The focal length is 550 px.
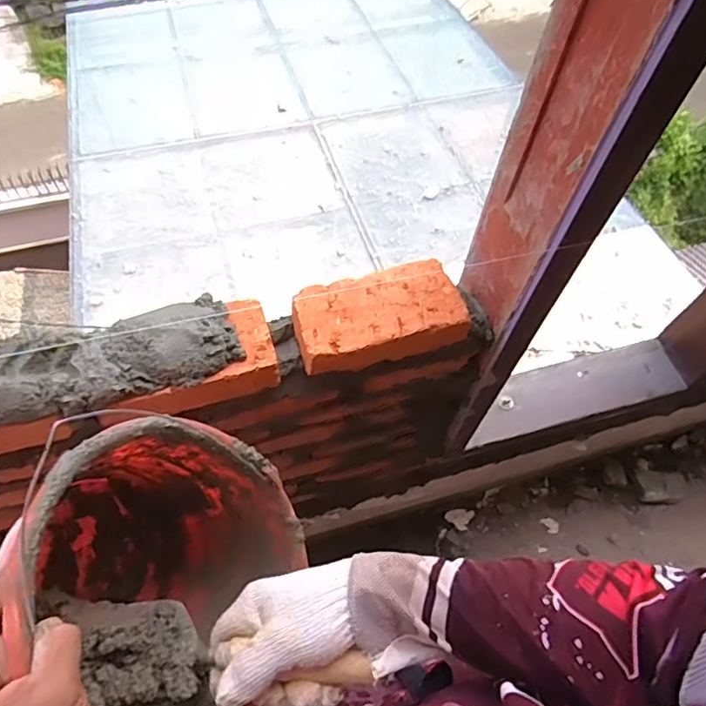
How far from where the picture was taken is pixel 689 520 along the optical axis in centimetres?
150.1

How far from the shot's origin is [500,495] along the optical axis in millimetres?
1515

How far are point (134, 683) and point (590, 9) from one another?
59.7 cm

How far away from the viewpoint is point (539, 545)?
1447 millimetres

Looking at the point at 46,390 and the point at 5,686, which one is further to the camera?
the point at 46,390

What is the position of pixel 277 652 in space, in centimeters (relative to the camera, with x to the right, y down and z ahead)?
(-5.2, 20.6, 38.0)

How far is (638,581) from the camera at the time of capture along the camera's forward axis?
357mm

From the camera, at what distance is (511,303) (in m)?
0.633

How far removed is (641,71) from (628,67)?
0.012 meters

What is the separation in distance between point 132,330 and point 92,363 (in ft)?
0.172

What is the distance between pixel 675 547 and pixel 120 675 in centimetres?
151.9

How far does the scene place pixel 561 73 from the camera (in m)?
0.461

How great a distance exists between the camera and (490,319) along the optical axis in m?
0.706

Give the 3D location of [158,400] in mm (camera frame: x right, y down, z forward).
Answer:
(-207, 50, 589)

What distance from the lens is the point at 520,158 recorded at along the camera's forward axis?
549mm

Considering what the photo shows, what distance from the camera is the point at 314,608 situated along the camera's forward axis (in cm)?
39.3

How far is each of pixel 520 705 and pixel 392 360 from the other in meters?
0.416

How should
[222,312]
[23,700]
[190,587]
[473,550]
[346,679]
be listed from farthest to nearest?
1. [473,550]
2. [222,312]
3. [190,587]
4. [346,679]
5. [23,700]

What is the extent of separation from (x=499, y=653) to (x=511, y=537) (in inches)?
45.97

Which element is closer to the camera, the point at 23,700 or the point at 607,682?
the point at 23,700

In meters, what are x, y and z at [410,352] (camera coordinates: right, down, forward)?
(0.069, -0.001, 0.665)

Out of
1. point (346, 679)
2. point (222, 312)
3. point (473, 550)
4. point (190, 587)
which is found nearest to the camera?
point (346, 679)

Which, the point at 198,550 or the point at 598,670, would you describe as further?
the point at 198,550
